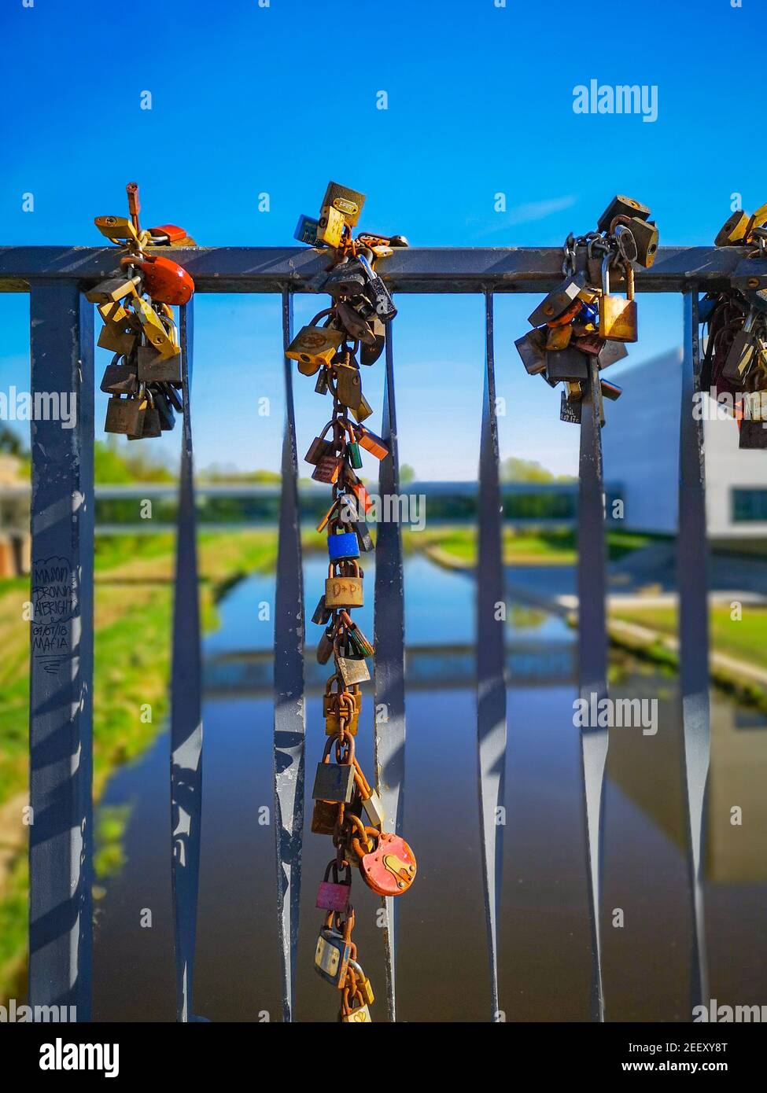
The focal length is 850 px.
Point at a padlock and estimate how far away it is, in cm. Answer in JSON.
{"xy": [617, 308], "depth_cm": 83.2}
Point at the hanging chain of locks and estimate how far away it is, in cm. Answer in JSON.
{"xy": [346, 583], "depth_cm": 84.9}
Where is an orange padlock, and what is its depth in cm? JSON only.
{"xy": [163, 279], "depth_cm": 83.8}
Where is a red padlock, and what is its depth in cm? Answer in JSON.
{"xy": [389, 866], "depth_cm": 83.4}
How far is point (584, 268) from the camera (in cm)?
86.9
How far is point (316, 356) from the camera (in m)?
0.848
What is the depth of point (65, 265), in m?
0.880
